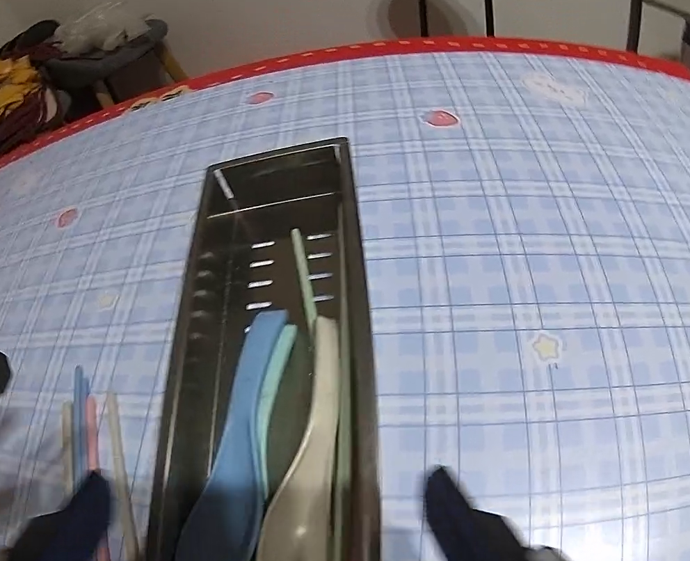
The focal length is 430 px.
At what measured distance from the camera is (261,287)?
25.7 centimetres

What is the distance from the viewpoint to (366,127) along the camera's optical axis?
34.1 cm

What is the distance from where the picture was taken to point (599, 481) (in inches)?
6.40

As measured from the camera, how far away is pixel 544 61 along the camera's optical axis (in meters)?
0.384

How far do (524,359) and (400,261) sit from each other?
0.092 metres

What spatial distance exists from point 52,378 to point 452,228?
28.8 centimetres

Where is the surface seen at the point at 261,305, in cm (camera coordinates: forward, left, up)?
(24.9, 4.9, -1.5)

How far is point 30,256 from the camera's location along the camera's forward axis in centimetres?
33.2

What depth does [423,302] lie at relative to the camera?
0.234 metres

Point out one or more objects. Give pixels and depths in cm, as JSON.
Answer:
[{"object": "steel tray", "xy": [191, 336], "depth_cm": 20.2}, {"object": "blue spoon", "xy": [233, 461], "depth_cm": 16.9}, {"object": "green chopstick", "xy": [305, 280], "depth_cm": 24.7}, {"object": "beige spoon", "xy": [302, 504], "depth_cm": 16.6}]

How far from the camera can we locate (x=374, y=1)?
0.993 m

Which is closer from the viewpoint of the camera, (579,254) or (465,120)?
(579,254)

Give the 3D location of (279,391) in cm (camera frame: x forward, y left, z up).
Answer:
(20.2, 3.2, -5.4)

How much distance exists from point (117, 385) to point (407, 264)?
0.629 feet

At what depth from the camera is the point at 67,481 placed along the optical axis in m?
0.192

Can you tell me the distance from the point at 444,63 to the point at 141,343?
0.382 m

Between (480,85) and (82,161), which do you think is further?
(82,161)

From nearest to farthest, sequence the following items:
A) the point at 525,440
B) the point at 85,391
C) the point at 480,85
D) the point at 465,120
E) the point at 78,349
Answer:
the point at 525,440 → the point at 85,391 → the point at 78,349 → the point at 465,120 → the point at 480,85
